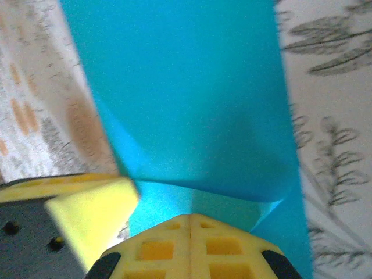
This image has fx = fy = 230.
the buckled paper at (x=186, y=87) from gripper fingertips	2 in
